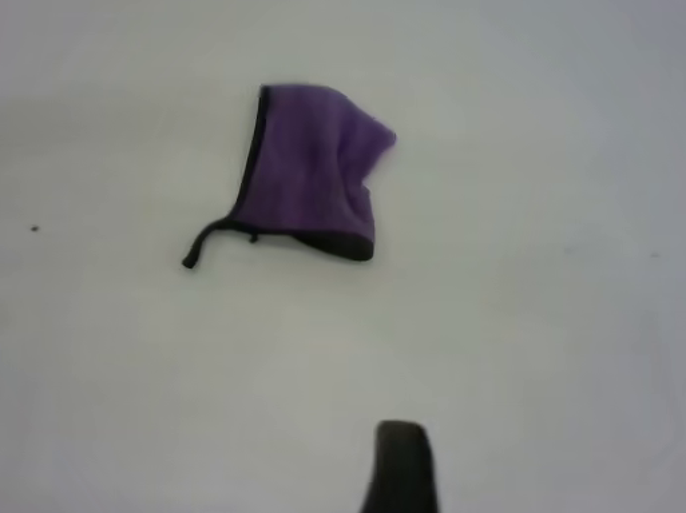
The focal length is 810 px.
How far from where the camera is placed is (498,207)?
1.908 feet

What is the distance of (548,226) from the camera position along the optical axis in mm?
577

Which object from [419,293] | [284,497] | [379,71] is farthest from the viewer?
[379,71]

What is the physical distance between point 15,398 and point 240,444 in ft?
0.470

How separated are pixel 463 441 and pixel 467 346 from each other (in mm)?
62

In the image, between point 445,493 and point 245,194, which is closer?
point 445,493

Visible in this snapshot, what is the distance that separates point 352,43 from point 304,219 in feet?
0.557

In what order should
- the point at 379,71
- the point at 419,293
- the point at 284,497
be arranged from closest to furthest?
the point at 284,497, the point at 419,293, the point at 379,71

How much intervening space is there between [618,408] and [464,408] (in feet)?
0.318

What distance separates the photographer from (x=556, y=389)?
529mm

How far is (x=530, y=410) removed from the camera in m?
0.521

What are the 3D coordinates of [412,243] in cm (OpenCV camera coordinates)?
(4.8, -0.9, 56.5)

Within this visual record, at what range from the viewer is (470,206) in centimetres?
58.1

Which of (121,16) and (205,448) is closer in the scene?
(205,448)

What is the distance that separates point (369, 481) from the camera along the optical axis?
0.496 meters

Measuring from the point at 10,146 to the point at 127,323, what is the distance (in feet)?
0.543

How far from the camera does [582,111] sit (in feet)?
2.040

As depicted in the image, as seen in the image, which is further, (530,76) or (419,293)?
(530,76)

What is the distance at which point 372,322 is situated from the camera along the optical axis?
1.766 feet

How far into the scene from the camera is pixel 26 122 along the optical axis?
58.6cm

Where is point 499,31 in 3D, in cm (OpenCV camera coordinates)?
(12.3, -17.8, 65.0)

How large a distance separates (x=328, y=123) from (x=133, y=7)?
7.74 inches

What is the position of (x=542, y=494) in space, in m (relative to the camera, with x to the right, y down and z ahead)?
(0.120, 0.144, 0.501)
